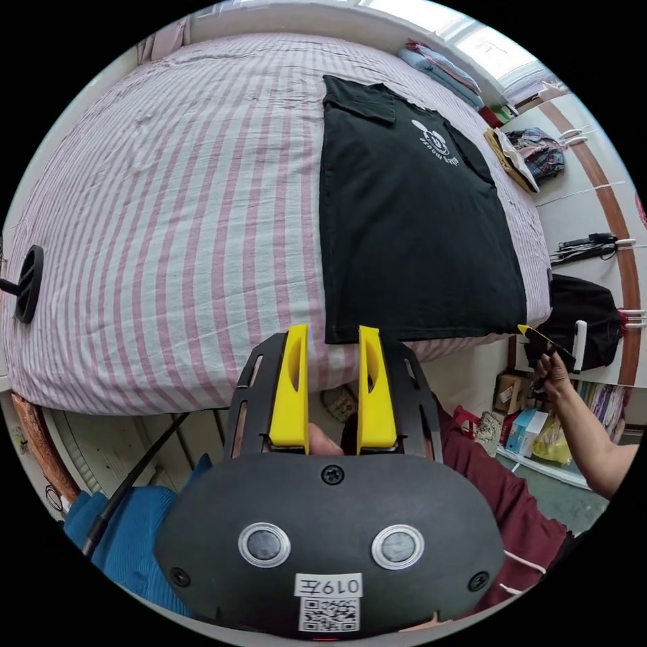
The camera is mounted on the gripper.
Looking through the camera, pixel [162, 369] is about 0.180 meters away.
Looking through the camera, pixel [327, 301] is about 0.233 meters away.
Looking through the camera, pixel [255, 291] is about 0.214 meters away.
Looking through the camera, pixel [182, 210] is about 0.188 meters away.
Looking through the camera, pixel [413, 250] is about 0.276 meters away.
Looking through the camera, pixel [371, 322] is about 0.253 meters away.
